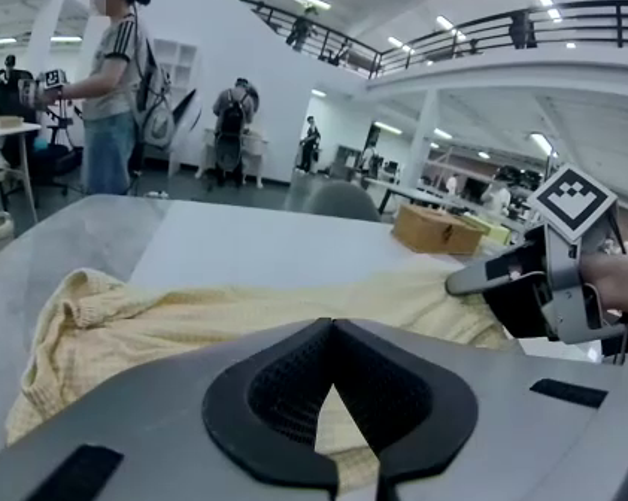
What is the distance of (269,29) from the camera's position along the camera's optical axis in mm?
2436

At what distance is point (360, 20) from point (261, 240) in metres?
8.65

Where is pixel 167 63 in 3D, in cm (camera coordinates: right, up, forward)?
(-213.7, 250.8, 219.5)

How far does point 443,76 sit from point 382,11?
409.2 cm

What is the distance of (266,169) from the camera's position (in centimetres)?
359.9

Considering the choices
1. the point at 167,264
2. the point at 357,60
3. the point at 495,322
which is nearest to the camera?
the point at 495,322

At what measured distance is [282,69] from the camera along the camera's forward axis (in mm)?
2855

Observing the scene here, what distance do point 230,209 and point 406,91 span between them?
4.48 meters

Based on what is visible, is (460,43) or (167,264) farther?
(460,43)

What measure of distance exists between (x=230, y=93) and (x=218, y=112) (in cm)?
29.0

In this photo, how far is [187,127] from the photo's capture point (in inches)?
38.80

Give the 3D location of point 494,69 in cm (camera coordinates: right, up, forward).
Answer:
(233.7, 223.7, 178.4)

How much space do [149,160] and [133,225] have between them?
3.57 meters

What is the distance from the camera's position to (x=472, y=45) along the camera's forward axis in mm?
2241

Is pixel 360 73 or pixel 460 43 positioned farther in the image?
pixel 360 73

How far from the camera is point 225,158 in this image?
2.75m

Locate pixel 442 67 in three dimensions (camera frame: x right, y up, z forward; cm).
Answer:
(199.3, 276.5, 244.9)

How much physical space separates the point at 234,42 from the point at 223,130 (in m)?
1.53

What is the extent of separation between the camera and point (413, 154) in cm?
334.3

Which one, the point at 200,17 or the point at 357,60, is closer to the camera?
the point at 200,17

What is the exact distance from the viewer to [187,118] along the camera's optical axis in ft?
3.16

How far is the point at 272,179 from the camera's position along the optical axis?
12.227ft

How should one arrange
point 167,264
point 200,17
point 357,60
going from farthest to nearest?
point 357,60
point 200,17
point 167,264
